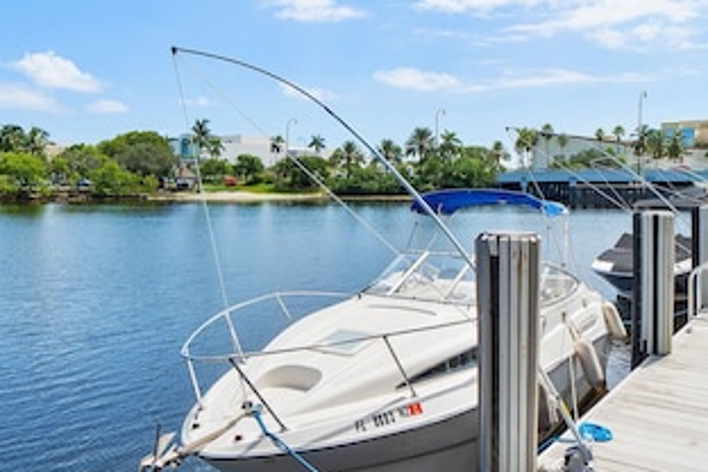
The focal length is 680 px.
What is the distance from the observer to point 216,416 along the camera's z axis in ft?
17.5

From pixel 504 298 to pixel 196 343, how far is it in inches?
407

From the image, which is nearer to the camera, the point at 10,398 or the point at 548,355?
the point at 548,355

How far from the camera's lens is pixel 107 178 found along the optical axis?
270 feet

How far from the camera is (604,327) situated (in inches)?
328

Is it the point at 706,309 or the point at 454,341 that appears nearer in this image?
the point at 454,341

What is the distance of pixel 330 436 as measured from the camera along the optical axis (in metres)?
4.88

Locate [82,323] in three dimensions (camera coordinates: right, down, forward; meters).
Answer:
(-5.83, 1.85, 15.69)

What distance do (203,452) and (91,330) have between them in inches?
430

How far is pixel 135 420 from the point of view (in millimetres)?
9620

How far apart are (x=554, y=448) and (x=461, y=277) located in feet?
9.51

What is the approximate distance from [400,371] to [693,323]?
4602mm

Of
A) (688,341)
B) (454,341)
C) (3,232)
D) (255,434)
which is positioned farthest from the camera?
(3,232)

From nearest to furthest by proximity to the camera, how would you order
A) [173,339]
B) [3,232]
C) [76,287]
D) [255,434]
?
1. [255,434]
2. [173,339]
3. [76,287]
4. [3,232]

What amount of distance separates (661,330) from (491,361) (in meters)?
3.48

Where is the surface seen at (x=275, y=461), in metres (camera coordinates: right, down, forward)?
(-0.51, 1.53, 4.87)

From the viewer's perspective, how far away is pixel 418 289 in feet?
25.0

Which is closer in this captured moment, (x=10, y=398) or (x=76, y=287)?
(x=10, y=398)

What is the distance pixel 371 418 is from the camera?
4947 millimetres

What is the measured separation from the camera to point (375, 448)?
493 centimetres

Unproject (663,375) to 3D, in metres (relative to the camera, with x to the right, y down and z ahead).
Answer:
(2.82, 1.26, 6.07)

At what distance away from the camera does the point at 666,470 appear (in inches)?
165

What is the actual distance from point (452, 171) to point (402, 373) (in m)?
73.0
